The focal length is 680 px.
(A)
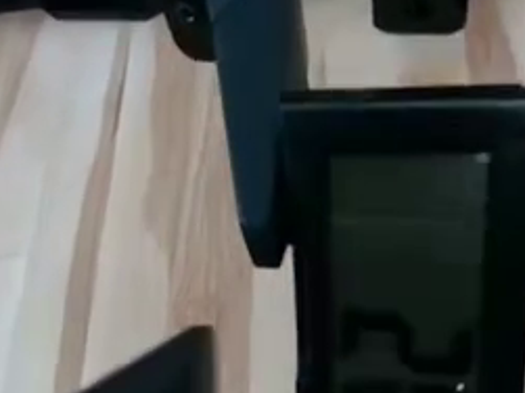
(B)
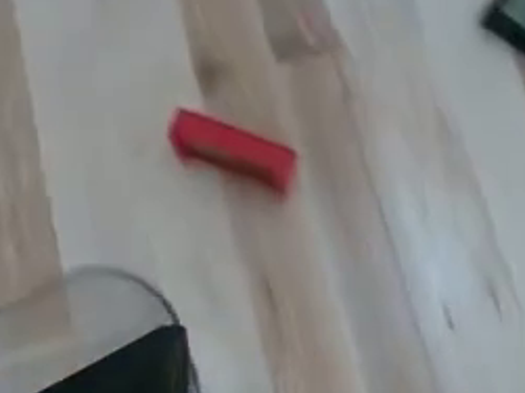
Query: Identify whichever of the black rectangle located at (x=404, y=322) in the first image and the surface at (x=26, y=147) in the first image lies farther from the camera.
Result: surface at (x=26, y=147) in the first image
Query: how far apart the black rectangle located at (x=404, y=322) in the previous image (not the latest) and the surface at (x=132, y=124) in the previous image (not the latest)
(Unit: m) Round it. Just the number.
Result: 0.37
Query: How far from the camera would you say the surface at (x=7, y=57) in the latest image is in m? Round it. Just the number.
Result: 0.39
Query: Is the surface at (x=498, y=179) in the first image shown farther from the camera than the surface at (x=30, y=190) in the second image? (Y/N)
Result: N
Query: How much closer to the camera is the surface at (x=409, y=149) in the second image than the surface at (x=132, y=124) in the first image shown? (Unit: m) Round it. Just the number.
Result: 0.09
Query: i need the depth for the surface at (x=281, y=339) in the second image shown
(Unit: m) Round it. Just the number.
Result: 0.33
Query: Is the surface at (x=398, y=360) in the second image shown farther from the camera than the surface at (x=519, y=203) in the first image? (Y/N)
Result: Y
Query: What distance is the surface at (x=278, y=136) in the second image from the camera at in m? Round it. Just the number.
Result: 0.37
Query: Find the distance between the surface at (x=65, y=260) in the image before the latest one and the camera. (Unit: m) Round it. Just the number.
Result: 0.40
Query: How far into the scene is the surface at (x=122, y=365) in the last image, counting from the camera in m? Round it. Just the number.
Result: 0.09
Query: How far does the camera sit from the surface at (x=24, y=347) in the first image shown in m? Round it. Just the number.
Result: 0.38
